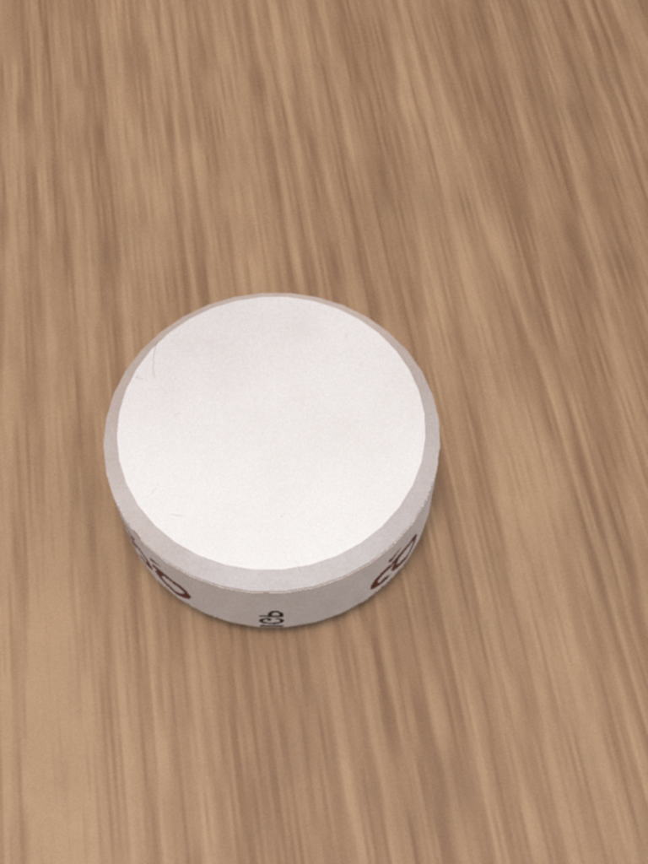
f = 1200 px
Q1. Hey, which is nearer the camera, the can located at (272, 458) or the spot at (578, 389)?
(A) the can located at (272, 458) (B) the spot at (578, 389)
A1. (A) the can located at (272, 458)

Q2. I'd like the distance from the camera to the spot at (39, 220).
(A) 37.3 cm (B) 17.1 cm
A2. (A) 37.3 cm

Q3. Camera distance of the spot at (413, 519)?
(A) 29.2 cm (B) 20.4 cm
A3. (A) 29.2 cm

Q4. Estimate the camera's range to the spot at (236, 583).
(A) 28.4 cm (B) 49.5 cm
A4. (A) 28.4 cm

Q5. From where this photo was taken, how far away is the spot at (234, 293)?
(A) 36.0 cm (B) 67.4 cm
A5. (A) 36.0 cm

